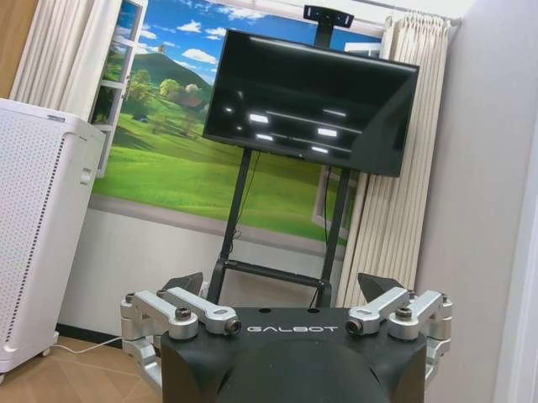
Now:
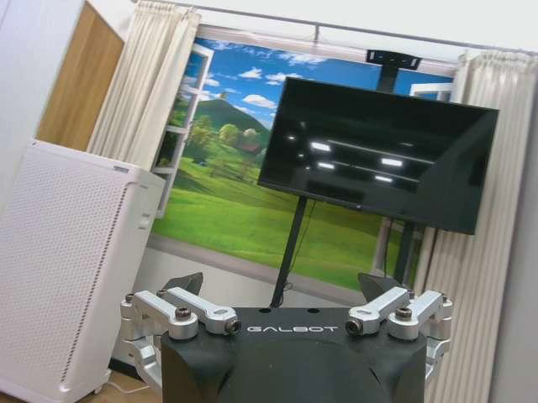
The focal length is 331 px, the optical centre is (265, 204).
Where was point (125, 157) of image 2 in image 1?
[57, 109]
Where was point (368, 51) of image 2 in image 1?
[305, 7]
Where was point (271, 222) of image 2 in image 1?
[217, 176]
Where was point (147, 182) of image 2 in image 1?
[86, 134]
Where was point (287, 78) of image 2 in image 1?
[229, 31]
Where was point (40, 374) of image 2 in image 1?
out of view
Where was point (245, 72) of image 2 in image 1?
[183, 25]
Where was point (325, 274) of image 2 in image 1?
[271, 223]
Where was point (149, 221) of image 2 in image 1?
[90, 177]
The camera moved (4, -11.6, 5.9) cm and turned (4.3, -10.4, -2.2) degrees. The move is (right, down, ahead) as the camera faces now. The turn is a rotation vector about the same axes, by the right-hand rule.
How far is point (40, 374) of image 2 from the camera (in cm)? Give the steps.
Match in image 1: out of view, so can't triangulate
Depth by eye ~ 127.8 cm
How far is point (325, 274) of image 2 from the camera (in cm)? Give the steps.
Match in image 1: (271, 223)
Lens distortion: small
Without the rotation = (271, 223) rotated by (-4.3, 10.4, 2.2) degrees = (331, 250)
Parallax in y = 250 - 274 = -24 px
Pixels from centre = 250 - 204 = 46 px
Depth = (focal length * move down - pixels from centre * move ahead) / parallax = (331 * (-11.6) - 46 * 5.9) / (-24) = (-3839.6 - 271.4) / (-24) = -4111 / (-24) = 171.3 cm
